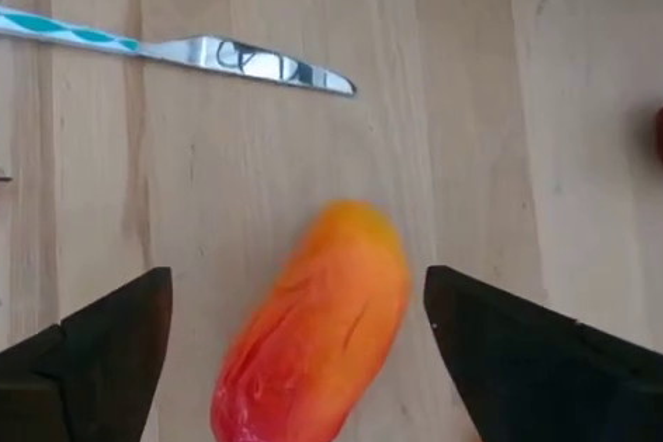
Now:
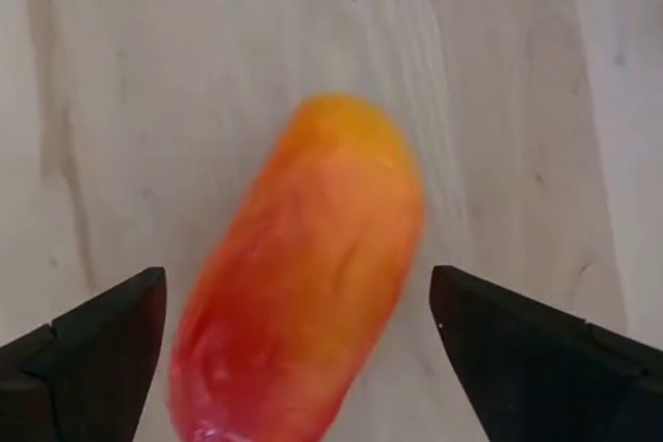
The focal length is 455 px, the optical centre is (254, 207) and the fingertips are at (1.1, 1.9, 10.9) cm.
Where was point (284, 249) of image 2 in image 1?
[311, 312]
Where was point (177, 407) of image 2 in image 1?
[219, 419]
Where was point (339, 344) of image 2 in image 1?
[345, 380]
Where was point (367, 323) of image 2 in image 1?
[365, 368]
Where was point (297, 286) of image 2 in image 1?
[318, 338]
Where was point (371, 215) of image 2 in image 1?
[375, 293]
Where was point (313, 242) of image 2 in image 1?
[333, 309]
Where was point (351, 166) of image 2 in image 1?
[363, 258]
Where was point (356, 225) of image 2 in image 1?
[363, 299]
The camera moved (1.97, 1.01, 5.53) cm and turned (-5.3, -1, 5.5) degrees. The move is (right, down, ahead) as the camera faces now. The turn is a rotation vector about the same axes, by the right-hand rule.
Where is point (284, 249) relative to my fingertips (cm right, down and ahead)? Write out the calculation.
In image 1: (311, 312)
Lens distortion: small
With the camera's turn undone = (311, 312) rotated by (5.3, 1, -5.5) degrees = (326, 263)
Shift in x = 326 − 284 = 42 px
Pixels from centre = 326 − 254 = 72 px
Depth = (focal length × move right − pixels from centre × move ahead) / shift = (455 × 1.97 − 72 × 5.53) / 42 = (896.35 − 398.16) / 42 = 498.19 / 42 = 11.9 cm
Right of the camera = (x − centre x) × depth / focal length = (284 − 254) × 11.9 / 455 = 0.8 cm
Down from the camera = (y − centre y) × depth / focal length = (249 − 207) × 11.9 / 455 = 1.1 cm
Offset = (right, down, depth) − fingertips = (0.8, 1.1, 11.9) − (1.1, 1.9, 10.9) = (-0.3, -0.8, 1.0) cm
Between the fingers? maybe
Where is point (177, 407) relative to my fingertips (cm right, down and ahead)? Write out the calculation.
In image 1: (219, 419)
Lens distortion: small
With the camera's turn undone = (219, 419) rotated by (5.3, 1, -5.5) degrees = (246, 372)
Shift in x = 246 − 177 = 69 px
Pixels from centre = 246 − 254 = -8 px
Depth = (focal length × move right − pixels from centre × move ahead) / shift = (455 × 1.97 − (-8) × 5.53) / 69 = (896.35 − (-44.24)) / 69 = 940.59 / 69 = 13.6 cm
Right of the camera = (x − centre x) × depth / focal length = (177 − 254) × 13.6 / 455 = -2.3 cm
Down from the camera = (y − centre y) × depth / focal length = (407 − 207) × 13.6 / 455 = 6.0 cm
Offset = (right, down, depth) − fingertips = (-2.3, 6.0, 13.6) − (1.1, 1.9, 10.9) = (-3.4, 4.1, 2.7) cm
Between the fingers? no
